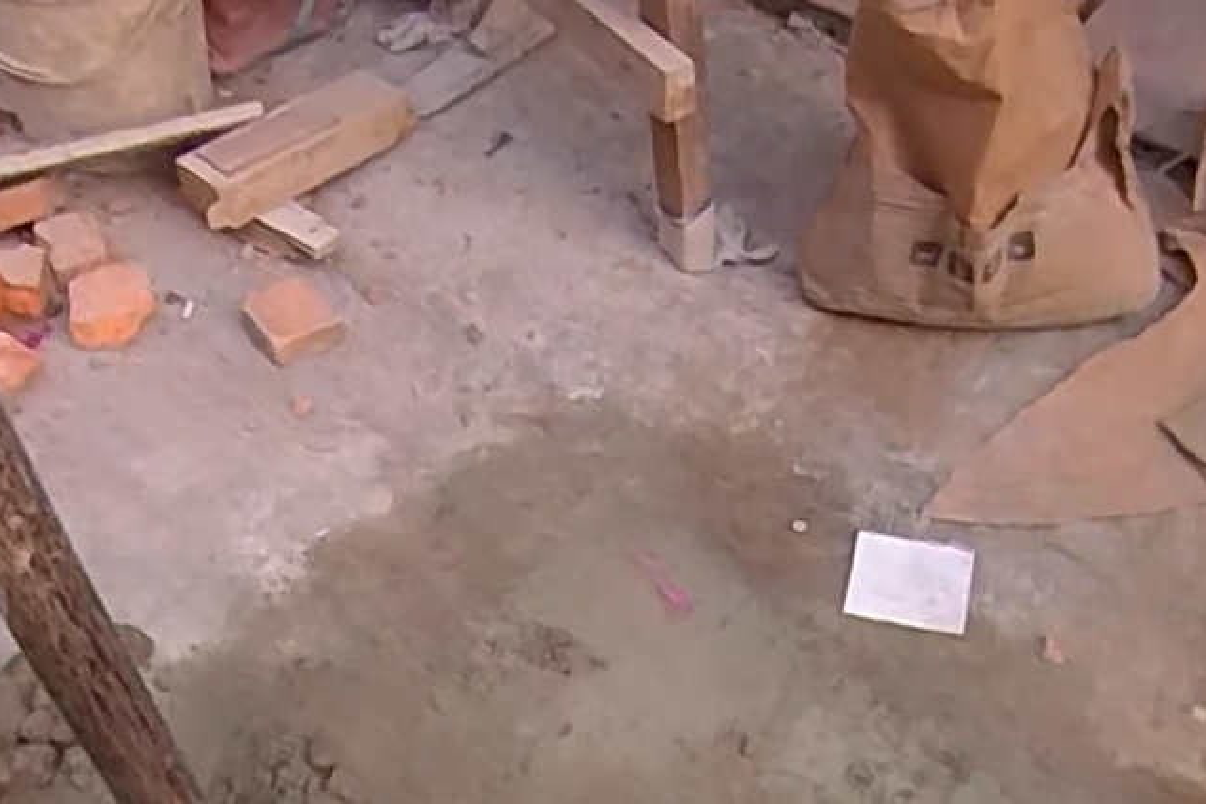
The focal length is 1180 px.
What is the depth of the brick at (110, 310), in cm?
139.0
